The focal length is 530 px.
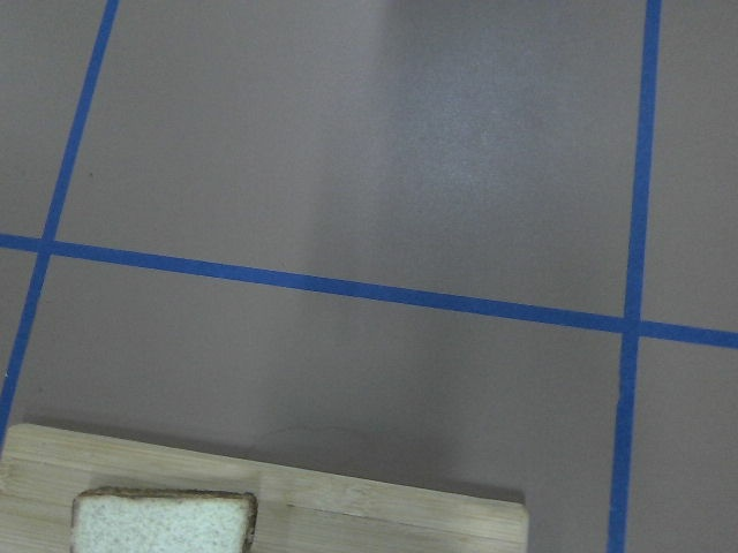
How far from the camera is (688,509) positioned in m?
0.310

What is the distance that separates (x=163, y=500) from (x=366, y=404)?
0.131 m

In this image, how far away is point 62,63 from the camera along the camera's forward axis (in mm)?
410

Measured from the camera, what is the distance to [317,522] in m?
0.313

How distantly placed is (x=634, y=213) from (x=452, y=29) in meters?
0.181

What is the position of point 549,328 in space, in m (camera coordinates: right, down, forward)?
(0.113, 0.034, 0.337)

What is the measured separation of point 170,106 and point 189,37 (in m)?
0.057

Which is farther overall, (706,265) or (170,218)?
(170,218)

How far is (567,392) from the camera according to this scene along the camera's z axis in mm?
329

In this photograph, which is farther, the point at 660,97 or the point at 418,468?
the point at 660,97

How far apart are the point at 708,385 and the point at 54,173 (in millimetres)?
466

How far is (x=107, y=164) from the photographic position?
0.390 m

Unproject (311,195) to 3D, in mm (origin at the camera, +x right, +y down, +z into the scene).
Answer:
(-41, -55, 370)

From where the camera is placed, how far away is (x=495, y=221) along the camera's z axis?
1.158 ft

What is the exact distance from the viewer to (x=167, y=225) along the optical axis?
1.236ft

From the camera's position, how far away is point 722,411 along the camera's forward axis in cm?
31.8

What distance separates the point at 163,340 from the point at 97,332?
0.048 metres

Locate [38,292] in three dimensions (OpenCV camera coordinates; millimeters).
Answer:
(-235, 12, 378)

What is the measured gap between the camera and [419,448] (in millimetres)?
332

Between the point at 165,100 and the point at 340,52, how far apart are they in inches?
5.30

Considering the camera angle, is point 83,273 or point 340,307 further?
point 83,273
